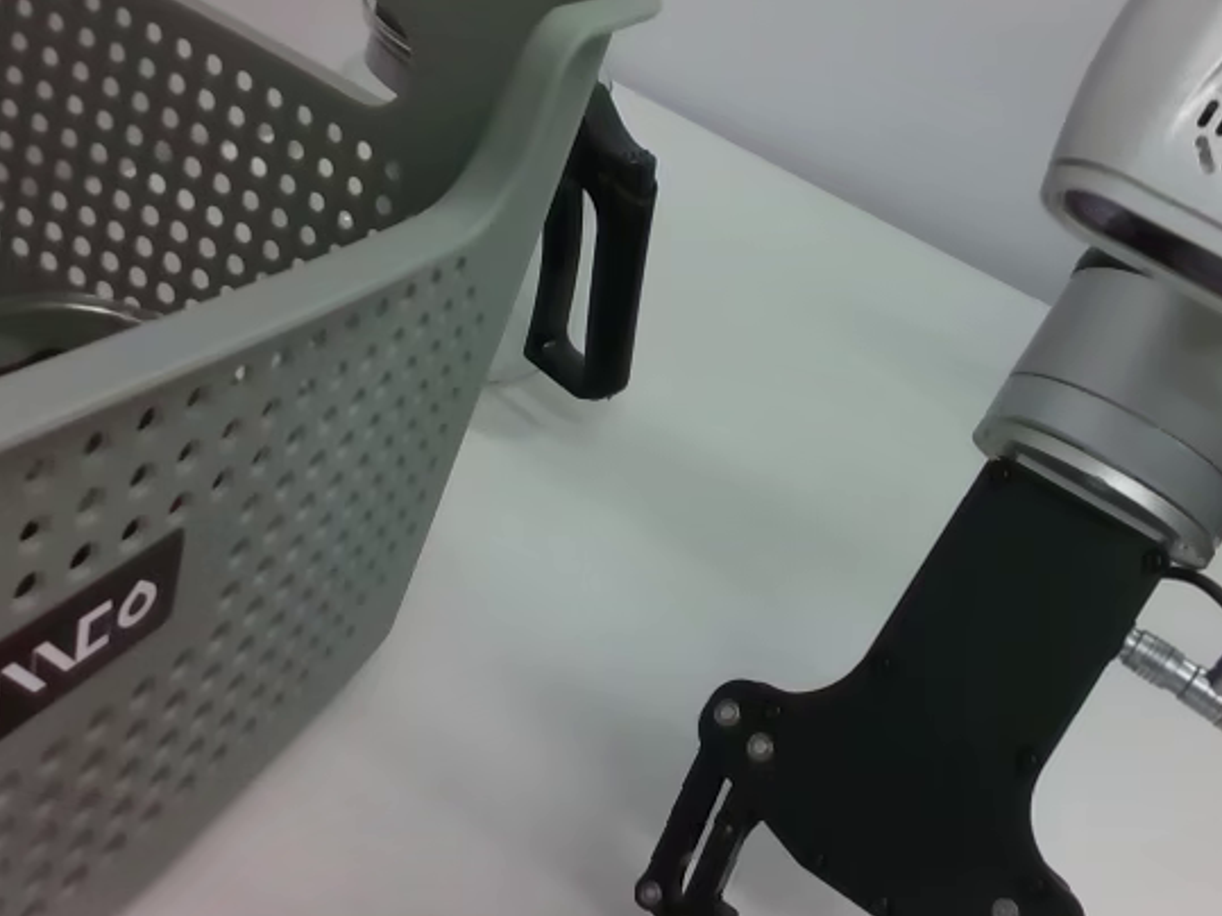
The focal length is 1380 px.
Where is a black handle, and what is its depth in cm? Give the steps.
Pixel: (597, 255)
Opposite edges: (572, 392), (618, 112)
Size in the image = √((618 - 572)² + (392 - 112)²) = 284 px
Actual size ≈ 10.1 cm
Depth = focal length · actual size / size in the image = 1380 · 10.1 / 284 = 49.1 cm
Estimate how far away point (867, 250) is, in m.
0.81
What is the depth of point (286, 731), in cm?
32.8
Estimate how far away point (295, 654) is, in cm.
30.3
